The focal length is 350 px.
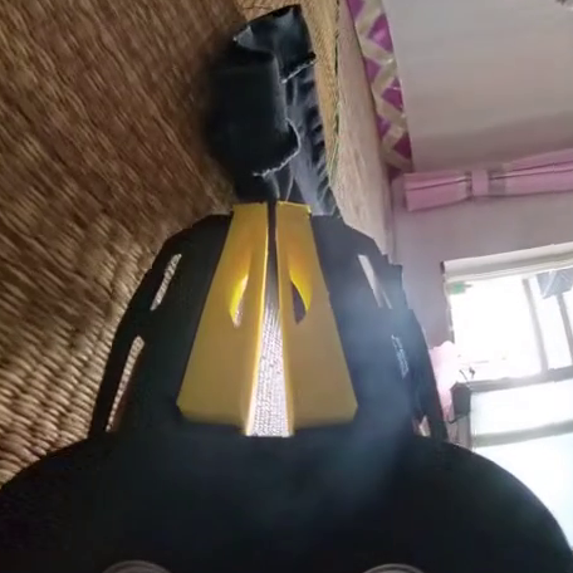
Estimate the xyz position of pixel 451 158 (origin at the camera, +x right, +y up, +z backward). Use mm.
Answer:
(1827, 1307, -3430)

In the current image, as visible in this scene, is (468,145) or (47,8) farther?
(468,145)

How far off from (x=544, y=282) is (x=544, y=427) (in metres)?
1.39

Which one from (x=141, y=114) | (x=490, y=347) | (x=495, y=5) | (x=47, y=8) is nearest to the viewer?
(x=47, y=8)

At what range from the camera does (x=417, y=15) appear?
219.4 cm

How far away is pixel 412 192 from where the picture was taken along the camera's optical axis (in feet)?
10.85

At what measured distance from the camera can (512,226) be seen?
297.7 centimetres

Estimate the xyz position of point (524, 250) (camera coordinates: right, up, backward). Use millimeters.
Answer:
(2209, 220, -2865)

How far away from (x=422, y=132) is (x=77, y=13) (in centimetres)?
372.5

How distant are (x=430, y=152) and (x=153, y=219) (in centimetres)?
386.0

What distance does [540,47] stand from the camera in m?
2.15

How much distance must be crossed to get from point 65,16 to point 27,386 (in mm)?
163

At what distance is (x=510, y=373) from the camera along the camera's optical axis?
2700 millimetres

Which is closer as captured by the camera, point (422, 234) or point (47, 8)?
point (47, 8)

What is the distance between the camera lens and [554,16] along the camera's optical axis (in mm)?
1867

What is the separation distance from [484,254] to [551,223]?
778 mm

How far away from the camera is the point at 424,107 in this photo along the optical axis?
2964 mm

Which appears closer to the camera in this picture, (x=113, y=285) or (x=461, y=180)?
(x=113, y=285)

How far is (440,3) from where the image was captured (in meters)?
2.06

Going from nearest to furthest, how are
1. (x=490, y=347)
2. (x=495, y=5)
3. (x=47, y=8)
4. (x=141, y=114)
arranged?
(x=47, y=8) → (x=141, y=114) → (x=495, y=5) → (x=490, y=347)

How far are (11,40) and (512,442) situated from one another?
334.7cm

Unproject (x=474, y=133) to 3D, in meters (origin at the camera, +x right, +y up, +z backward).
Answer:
(1.978, 1.476, -3.113)

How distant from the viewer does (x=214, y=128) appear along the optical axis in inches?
9.53
